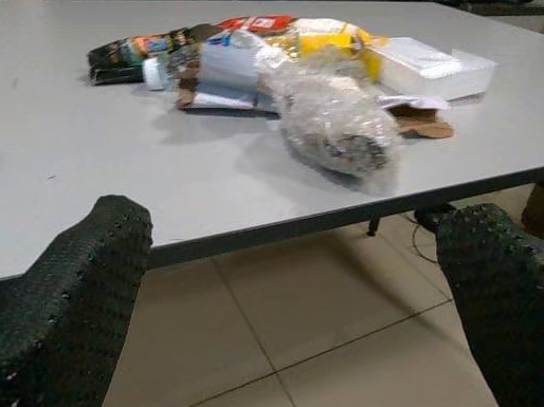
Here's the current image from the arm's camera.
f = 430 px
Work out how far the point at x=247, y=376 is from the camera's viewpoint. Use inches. 37.1
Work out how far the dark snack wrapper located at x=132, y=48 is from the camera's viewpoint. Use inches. 16.4
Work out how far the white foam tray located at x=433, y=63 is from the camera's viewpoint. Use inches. 18.2
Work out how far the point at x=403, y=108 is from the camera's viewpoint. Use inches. 15.0
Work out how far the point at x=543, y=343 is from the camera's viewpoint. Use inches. 2.7
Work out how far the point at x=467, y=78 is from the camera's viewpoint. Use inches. 18.2
